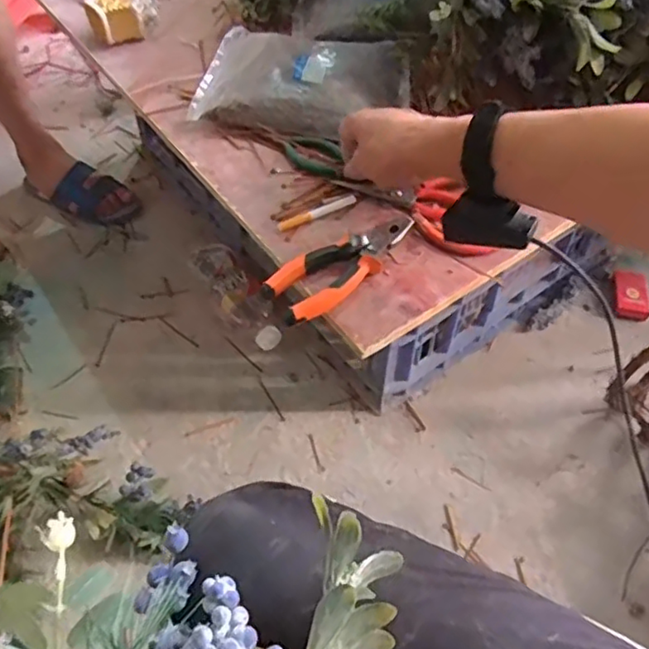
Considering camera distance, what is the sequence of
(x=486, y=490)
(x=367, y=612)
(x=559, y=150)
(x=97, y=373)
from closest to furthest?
(x=367, y=612), (x=559, y=150), (x=486, y=490), (x=97, y=373)

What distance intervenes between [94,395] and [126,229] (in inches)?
13.90

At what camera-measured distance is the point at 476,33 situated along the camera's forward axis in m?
0.622

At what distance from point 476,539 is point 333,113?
0.602m

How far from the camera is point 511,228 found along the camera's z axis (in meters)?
0.487

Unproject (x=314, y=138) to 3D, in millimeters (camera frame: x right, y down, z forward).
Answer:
(-10, -200, 665)

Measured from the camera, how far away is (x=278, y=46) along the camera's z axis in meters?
0.713

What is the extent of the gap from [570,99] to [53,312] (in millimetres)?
869

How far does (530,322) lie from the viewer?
43.42 inches

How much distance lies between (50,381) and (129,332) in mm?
146

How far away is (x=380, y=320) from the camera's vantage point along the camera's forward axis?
0.549m

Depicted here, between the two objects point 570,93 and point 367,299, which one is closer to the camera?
point 367,299

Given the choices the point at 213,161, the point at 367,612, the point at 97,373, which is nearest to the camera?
the point at 367,612

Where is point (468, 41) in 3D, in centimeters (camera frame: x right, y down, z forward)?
(14.8, -29.0, 63.5)

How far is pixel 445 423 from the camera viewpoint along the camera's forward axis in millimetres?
976

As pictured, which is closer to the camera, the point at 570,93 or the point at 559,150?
the point at 559,150

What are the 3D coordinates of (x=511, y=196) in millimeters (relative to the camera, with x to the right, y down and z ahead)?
(141, -97, 468)

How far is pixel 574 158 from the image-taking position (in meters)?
0.392

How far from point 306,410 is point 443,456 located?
0.737 feet

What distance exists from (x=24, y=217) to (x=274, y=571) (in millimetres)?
1074

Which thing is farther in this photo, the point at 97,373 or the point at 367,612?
the point at 97,373

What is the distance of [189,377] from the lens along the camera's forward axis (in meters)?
1.015

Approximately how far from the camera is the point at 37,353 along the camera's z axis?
1.033 meters
